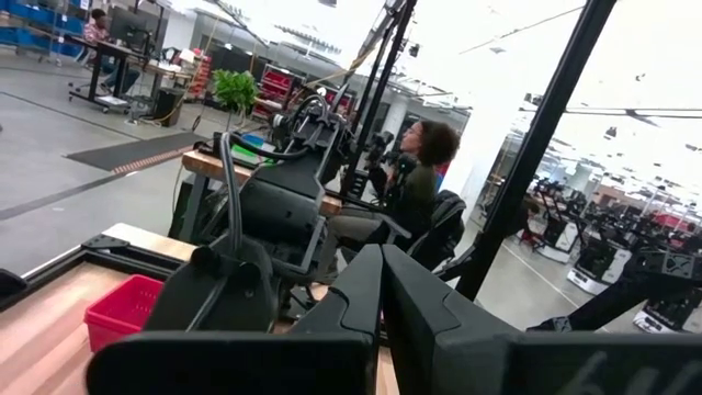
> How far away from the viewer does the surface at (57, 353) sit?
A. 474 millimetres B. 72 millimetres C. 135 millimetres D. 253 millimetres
A
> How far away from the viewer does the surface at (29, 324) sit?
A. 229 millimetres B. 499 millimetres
B
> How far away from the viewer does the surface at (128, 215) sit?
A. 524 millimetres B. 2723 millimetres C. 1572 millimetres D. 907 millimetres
B
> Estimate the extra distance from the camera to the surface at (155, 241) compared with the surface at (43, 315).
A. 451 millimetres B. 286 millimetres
B
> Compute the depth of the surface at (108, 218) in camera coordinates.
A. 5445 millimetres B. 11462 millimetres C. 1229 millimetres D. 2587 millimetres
D
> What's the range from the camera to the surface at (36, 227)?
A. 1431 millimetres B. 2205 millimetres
B
